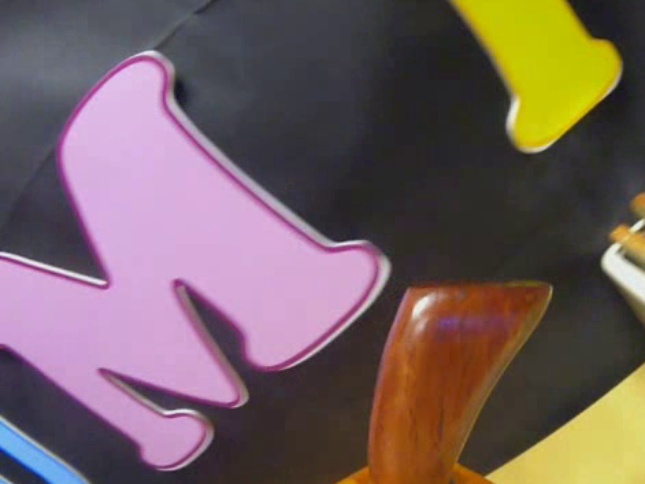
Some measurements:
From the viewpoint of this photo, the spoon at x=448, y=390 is 8.0 centimetres away.
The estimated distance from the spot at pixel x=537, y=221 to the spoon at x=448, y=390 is 32.3 centimetres.
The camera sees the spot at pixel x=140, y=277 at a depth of 32.5 centimetres.
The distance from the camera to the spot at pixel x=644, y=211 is 33.7 centimetres.
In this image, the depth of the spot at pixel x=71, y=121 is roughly 29.9 centimetres.
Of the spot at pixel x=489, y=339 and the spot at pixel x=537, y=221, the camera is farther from the spot at pixel x=537, y=221.
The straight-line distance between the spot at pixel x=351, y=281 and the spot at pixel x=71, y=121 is 27.3 centimetres.
